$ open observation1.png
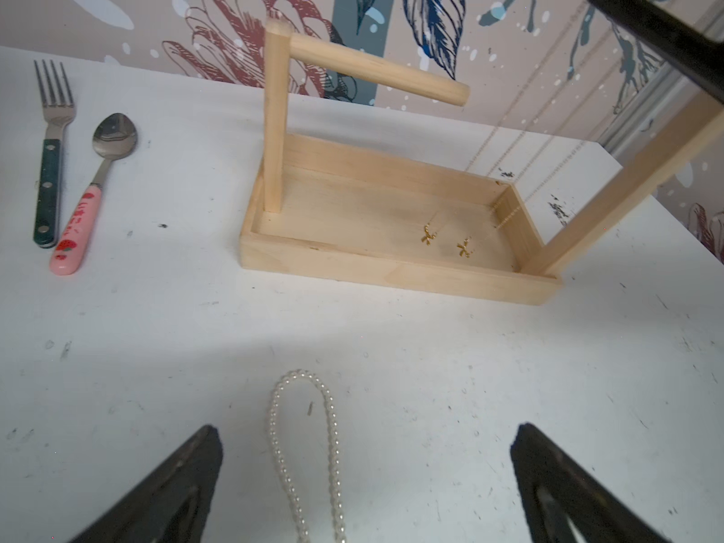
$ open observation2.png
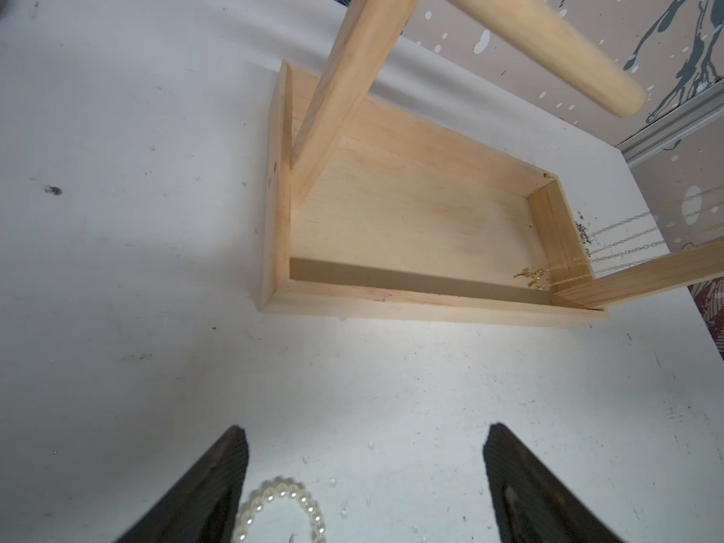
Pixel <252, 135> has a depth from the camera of 210 mm.
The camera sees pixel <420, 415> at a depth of 196 mm.
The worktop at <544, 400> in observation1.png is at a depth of 262 mm.
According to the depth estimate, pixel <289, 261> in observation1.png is 258 mm from the camera.
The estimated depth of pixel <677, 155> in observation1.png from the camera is 204 mm.
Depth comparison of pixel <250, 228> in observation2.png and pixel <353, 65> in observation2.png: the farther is pixel <250, 228> in observation2.png.
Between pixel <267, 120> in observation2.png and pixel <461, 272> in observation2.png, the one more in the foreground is pixel <267, 120> in observation2.png.
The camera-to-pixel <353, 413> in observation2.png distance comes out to 177 mm.
